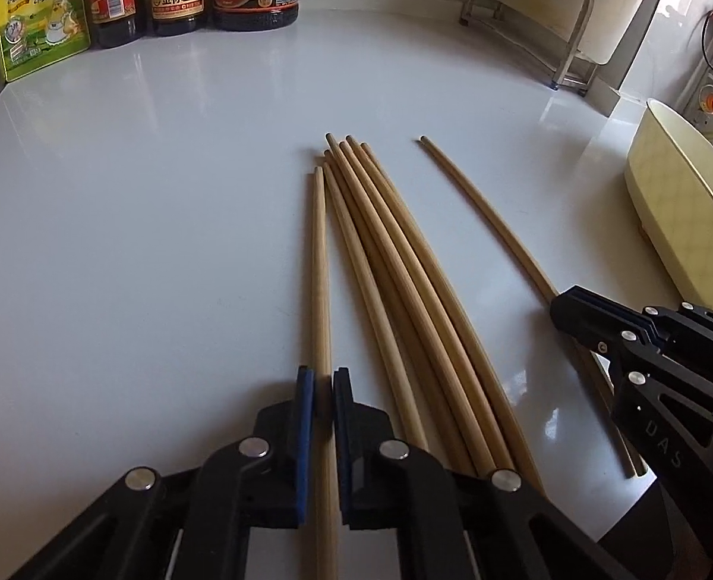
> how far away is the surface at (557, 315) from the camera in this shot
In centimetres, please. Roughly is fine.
16
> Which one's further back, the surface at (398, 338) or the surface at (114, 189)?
surface at (114, 189)
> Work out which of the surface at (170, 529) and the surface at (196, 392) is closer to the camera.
surface at (170, 529)
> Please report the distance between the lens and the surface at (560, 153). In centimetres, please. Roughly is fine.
26
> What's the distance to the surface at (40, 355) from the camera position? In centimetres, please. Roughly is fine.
11
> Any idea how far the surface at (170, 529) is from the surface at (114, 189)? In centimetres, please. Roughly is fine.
18
